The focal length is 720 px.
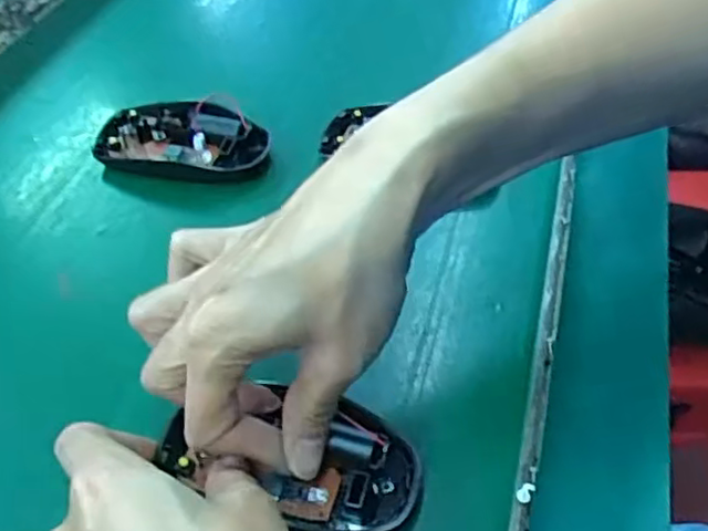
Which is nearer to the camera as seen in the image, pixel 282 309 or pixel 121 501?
pixel 121 501

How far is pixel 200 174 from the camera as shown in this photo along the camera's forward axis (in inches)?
16.41

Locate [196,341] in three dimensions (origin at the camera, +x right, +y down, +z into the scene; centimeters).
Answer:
(-5.4, 2.6, 24.9)

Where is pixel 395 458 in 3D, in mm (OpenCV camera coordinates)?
(17, 78, 293)

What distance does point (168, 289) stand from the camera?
289mm

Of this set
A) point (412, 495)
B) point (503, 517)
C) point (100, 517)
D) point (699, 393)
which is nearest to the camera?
point (100, 517)

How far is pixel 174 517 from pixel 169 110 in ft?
0.984

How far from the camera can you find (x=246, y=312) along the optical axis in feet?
0.794

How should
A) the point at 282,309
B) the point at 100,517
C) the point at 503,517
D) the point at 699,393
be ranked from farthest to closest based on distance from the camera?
the point at 699,393
the point at 503,517
the point at 282,309
the point at 100,517

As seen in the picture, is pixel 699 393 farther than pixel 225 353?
Yes

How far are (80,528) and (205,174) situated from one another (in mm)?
242

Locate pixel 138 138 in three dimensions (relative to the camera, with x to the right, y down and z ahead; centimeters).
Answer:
(-13.1, -7.7, 43.9)

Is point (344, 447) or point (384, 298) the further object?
point (344, 447)

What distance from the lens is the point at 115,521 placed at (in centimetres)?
20.7

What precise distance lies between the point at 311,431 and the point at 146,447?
0.070 meters

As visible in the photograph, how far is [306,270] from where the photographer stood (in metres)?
0.233

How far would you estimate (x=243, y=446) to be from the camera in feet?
0.884

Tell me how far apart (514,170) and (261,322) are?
109 millimetres

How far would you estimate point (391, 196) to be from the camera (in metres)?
0.230

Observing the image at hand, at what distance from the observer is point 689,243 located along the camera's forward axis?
2.168ft

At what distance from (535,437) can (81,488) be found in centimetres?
18.7

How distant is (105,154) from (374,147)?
25.0 cm

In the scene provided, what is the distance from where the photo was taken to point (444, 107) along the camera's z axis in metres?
0.236
